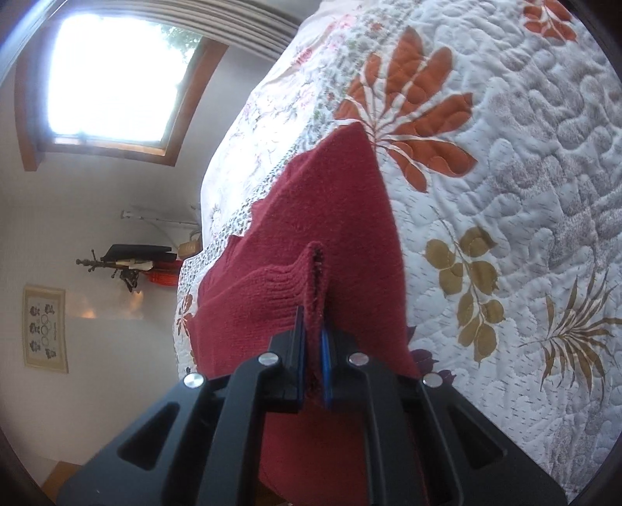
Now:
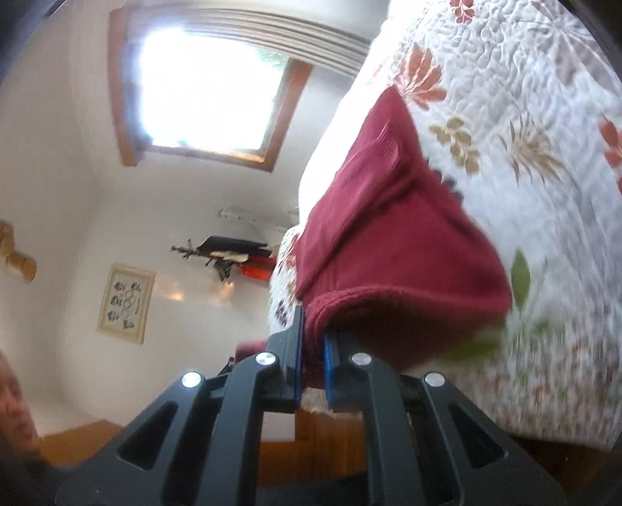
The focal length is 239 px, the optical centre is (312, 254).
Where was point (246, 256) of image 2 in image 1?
[150, 263]
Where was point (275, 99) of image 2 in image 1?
[181, 84]
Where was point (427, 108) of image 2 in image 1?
[422, 181]
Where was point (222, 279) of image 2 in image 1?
[130, 290]
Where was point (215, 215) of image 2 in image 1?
[117, 218]
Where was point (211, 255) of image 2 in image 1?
[116, 265]
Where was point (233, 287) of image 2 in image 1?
[142, 297]
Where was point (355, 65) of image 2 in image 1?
[276, 47]
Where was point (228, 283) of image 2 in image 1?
[136, 293]
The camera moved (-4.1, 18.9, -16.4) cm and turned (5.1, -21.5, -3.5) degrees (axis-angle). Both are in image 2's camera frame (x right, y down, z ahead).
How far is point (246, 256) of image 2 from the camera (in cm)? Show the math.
Same point in image 1: (150, 263)
Lens distortion: too large to triangulate
Estimated depth ~ 253.5 cm
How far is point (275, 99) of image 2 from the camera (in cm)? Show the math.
Same point in image 1: (181, 84)
Lens distortion: too large to triangulate
Estimated depth ~ 190.4 cm
